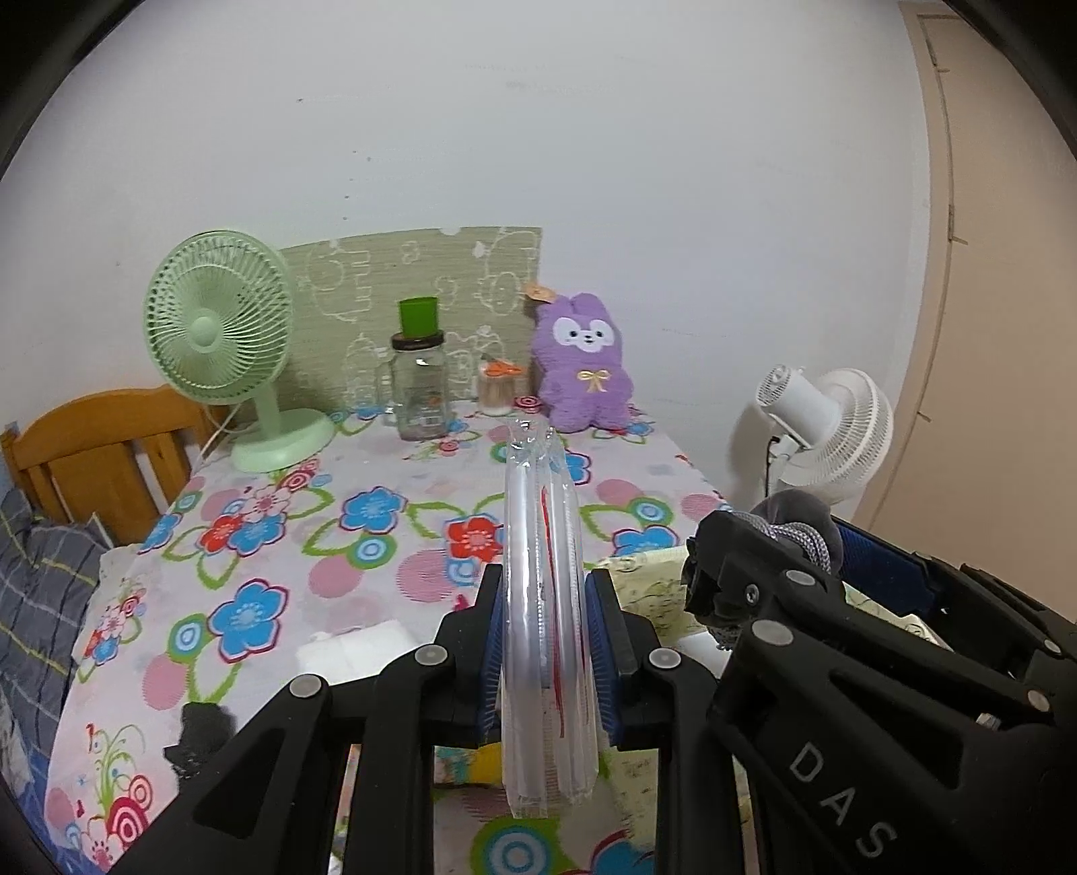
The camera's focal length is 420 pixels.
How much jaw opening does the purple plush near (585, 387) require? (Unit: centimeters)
11.7 centimeters.

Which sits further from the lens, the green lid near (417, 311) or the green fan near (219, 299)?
The green lid.

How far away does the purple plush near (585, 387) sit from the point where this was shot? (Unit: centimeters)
55.5 centimeters.

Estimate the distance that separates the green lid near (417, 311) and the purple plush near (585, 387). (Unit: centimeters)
24.5 centimeters.

